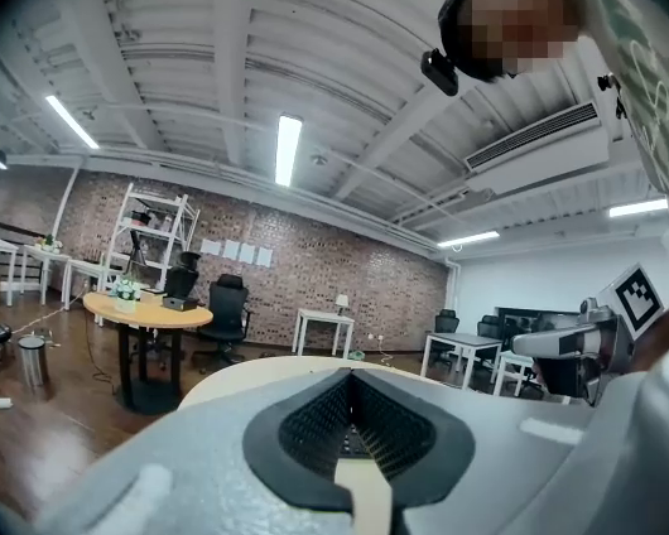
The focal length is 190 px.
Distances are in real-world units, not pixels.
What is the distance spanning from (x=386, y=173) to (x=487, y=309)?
3515mm

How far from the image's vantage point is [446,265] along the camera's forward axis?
14.826ft

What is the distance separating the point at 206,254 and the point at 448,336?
393.8 centimetres

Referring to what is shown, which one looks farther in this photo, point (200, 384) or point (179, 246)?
point (179, 246)

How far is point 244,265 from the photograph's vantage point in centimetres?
292.3

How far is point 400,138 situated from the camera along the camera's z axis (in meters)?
1.588

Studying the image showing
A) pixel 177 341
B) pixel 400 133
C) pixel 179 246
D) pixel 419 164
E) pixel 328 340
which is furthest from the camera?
pixel 328 340

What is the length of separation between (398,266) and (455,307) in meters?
1.851

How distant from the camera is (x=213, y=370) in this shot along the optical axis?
1745 millimetres

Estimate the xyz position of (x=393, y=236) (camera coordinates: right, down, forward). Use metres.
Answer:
(1.240, -0.666, 3.877)

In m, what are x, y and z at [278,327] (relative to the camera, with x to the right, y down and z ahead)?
(-0.951, 1.001, 3.041)

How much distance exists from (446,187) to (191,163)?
3794 millimetres

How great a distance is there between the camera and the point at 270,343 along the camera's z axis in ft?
9.748

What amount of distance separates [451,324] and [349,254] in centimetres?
251.7

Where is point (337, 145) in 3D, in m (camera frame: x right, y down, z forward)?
(0.024, -1.594, 2.243)

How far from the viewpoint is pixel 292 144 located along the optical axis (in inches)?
62.73

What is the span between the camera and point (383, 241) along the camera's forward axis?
3.860 metres

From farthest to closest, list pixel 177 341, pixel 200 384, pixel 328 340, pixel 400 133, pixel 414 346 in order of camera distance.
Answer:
1. pixel 414 346
2. pixel 328 340
3. pixel 400 133
4. pixel 177 341
5. pixel 200 384

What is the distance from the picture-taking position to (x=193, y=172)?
102.58 inches

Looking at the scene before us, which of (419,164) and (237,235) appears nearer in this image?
(419,164)

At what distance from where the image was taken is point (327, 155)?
2461mm

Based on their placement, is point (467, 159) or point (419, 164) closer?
point (467, 159)

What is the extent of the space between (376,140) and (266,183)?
5.666ft
